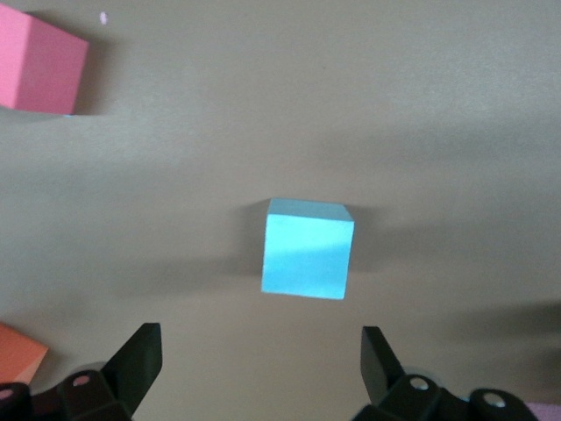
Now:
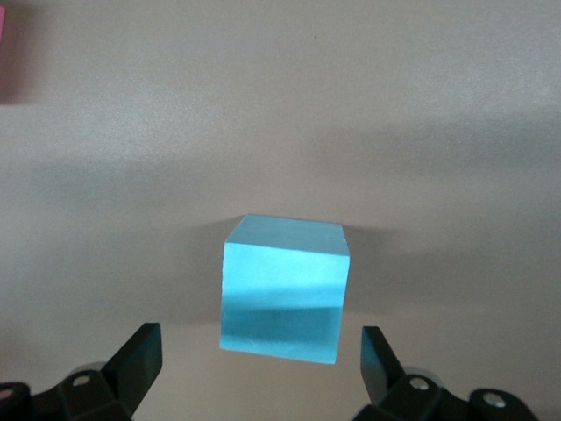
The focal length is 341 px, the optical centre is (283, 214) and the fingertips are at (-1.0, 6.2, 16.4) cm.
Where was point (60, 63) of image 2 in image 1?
[129, 83]
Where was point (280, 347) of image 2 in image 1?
[305, 289]
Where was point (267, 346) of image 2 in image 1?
[296, 289]
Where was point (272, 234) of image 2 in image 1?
[297, 209]
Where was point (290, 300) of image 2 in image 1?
[313, 254]
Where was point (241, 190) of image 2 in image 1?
[268, 180]
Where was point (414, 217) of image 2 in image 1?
[396, 198]
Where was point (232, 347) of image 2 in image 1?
[270, 290]
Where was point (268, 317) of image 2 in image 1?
[297, 268]
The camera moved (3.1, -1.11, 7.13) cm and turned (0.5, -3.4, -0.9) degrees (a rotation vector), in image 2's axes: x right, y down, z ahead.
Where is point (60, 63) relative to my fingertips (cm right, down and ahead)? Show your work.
In image 1: (129, 83)
Lens distortion: small
Corrected for the turn = (129, 83) rotated by (-0.5, 3.4, 0.9) degrees = (155, 87)
Shift in x = 155 - 60 = 95 px
Pixels from centre = 155 - 283 = -128 px
Depth = (focal length × move right - pixels from centre × move ahead) / shift = (341 × 3.1 - (-128) × 7.13) / 95 = (1057.1 - (-912.64)) / 95 = 1969.74 / 95 = 20.7 cm
Right of the camera ≈ -13.7 cm
Down from the camera ≈ -9.3 cm
From the fingertips = (right, down, depth) - fingertips = (-13.7, -9.3, 20.7) - (-1.0, 6.2, 16.4) = (-12.7, -15.5, 4.3) cm
Would the fingertips close on that exact spot? no
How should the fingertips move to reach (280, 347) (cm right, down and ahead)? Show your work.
In image 1: (305, 289)
Lens distortion: small
Corrected for the turn = (305, 289) rotated by (-0.5, 3.4, 0.9) degrees = (324, 293)
Shift in y = 293 - 347 = -54 px
Pixels from centre = 293 - 214 = 79 px
Depth = (focal length × move down - pixels from centre × move ahead) / shift = (341 × (-1.11) - 79 × 7.13) / (-54) = (-378.51 - 563.27) / (-54) = -941.78 / (-54) = 17.4 cm
Right of the camera = (x - centre x) × depth / focal length = (280 - 283) × 17.4 / 341 = -0.2 cm
Down from the camera = (y - centre y) × depth / focal length = (347 - 214) × 17.4 / 341 = 6.8 cm
From the fingertips = (right, down, depth) - fingertips = (-0.2, 6.8, 17.4) - (-1.0, 6.2, 16.4) = (0.8, 0.6, 1.0) cm
Would the fingertips close on that exact spot? maybe
